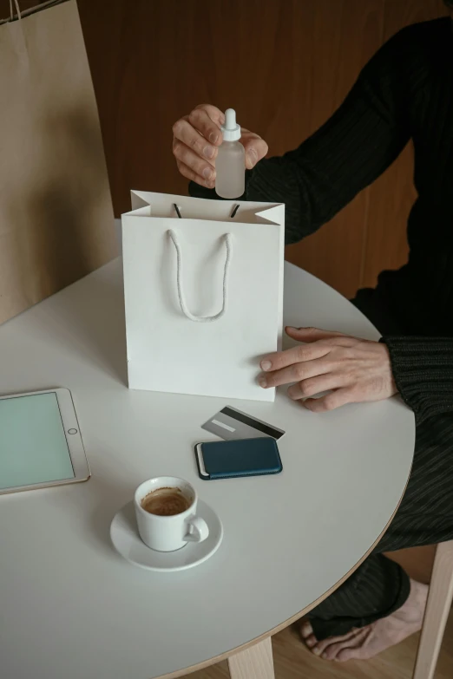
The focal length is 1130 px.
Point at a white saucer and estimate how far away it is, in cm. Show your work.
Location: (163, 558)
Opposite edges: (112, 540), (219, 544)
Apparent size = sqrt((219 - 112)^2 + (544 - 540)^2) = 107 px
Physical size ≈ 10.9 cm
Depth = focal length * physical size / apparent size = 1130 * 10.9 / 107 = 115.1 cm
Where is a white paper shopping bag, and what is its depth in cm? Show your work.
Location: (202, 294)
Opposite edges: (199, 199), (204, 394)
Apparent size = sqrt((204 - 199)^2 + (394 - 199)^2) = 195 px
Physical size ≈ 22.5 cm
Depth = focal length * physical size / apparent size = 1130 * 22.5 / 195 = 130.4 cm
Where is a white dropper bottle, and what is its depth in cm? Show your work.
Location: (230, 159)
Opposite edges: (230, 198), (231, 108)
Apparent size = sqrt((231 - 230)^2 + (198 - 108)^2) = 90 px
Physical size ≈ 11.2 cm
Depth = focal length * physical size / apparent size = 1130 * 11.2 / 90 = 140.6 cm
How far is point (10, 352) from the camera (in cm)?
143.2
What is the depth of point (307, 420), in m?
1.31
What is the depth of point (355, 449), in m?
1.27
